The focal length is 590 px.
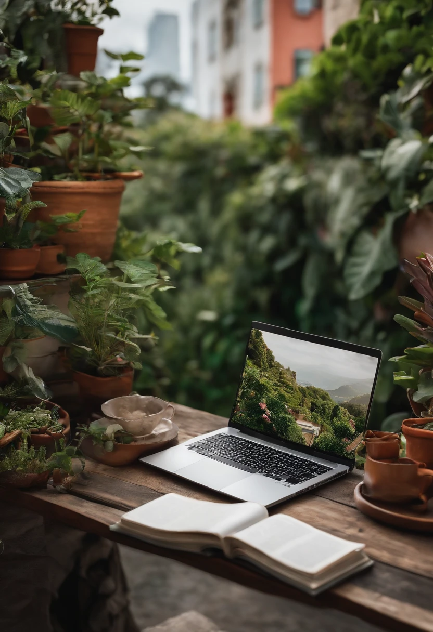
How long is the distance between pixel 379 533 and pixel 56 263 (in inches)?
39.3

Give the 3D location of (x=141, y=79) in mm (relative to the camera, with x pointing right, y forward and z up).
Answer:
(-950, 7465, 2988)

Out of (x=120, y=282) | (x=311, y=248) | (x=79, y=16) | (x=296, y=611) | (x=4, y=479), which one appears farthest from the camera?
(x=311, y=248)

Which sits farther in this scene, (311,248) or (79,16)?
(311,248)

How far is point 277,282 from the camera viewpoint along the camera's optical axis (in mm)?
3438

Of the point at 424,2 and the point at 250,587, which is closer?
the point at 250,587

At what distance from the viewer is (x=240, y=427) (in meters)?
1.41

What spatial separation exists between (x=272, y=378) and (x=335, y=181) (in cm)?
170

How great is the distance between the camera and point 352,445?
1.22 metres

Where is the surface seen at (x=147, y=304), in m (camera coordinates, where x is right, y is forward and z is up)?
(-0.18, 1.52, 0.03)

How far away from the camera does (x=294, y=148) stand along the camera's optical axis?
3408 millimetres

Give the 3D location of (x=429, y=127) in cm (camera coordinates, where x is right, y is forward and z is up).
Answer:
(78, 217, 69)

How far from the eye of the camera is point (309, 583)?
2.84ft

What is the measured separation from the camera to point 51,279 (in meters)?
1.42

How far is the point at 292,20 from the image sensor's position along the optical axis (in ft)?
27.9

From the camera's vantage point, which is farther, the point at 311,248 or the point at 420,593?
the point at 311,248

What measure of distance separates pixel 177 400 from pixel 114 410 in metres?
2.21

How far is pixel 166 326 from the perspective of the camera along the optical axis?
1.59 metres

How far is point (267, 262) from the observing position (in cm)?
347

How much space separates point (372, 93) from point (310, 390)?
180 cm

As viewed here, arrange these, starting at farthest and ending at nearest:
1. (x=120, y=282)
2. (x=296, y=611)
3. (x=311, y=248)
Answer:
(x=311, y=248) > (x=296, y=611) > (x=120, y=282)

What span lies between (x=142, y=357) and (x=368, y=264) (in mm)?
948

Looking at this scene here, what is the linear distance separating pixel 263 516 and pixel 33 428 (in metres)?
0.51
